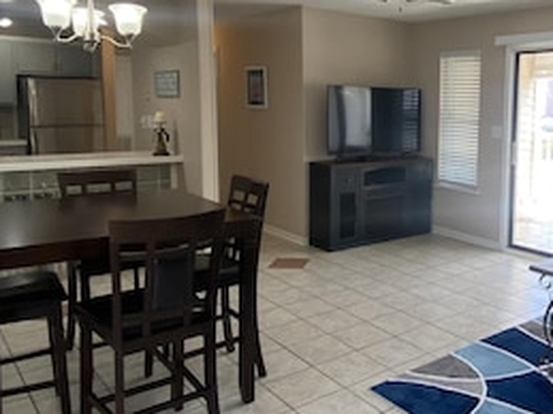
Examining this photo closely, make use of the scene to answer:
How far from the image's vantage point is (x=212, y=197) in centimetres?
536

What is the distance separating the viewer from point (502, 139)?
5247 millimetres

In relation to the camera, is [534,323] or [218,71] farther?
[218,71]

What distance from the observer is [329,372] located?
10.6 feet

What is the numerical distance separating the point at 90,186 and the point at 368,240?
9.30ft

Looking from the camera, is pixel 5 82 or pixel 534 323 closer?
pixel 534 323

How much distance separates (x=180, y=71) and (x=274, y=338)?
2.82 metres

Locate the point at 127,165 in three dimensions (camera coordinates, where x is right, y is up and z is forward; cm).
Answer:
(-113, 37, 510)

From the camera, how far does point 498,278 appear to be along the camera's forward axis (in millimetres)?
4588

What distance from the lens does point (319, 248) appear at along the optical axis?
19.2 ft

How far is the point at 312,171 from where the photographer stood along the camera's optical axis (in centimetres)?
582

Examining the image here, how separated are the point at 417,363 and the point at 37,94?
238 inches

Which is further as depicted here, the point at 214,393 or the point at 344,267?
the point at 344,267

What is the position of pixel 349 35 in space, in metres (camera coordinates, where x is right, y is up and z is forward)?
(0.80, 1.82, 5.85)

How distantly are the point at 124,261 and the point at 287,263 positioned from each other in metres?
2.99

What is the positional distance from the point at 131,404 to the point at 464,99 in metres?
4.19

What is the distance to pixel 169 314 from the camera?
248 centimetres

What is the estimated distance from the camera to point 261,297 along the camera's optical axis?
4.53 m

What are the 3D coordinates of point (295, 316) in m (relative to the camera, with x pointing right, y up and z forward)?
(0.19, -0.75, 4.08)

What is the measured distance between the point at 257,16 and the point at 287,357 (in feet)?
13.4

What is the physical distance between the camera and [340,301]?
4.29 m

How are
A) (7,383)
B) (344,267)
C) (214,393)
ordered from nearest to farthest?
(214,393), (7,383), (344,267)

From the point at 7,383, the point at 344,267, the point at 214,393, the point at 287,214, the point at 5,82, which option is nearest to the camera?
the point at 214,393
